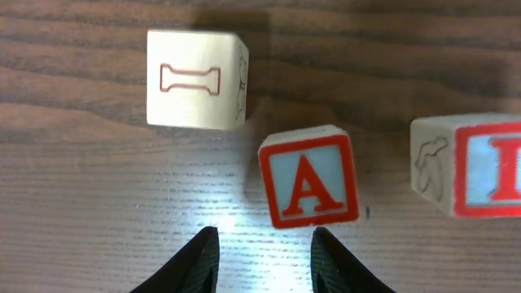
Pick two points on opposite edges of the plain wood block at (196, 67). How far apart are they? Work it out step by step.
Actual span: about 3.0 cm
Edges: (194, 127), (198, 32)
Apparent span = sqrt((198 - 194)^2 + (127 - 32)^2) = 95 px
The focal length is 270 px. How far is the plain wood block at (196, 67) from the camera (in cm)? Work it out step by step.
Depth = focal length * actual span / apparent span = 270 * 3.0 / 95 = 8.5 cm
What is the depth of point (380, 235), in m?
0.117
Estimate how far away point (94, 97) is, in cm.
12.0
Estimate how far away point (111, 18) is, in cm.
11.4
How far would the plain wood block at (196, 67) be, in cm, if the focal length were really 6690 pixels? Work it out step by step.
Depth = focal length * actual span / apparent span = 6690 * 3.0 / 95 = 211.3 cm
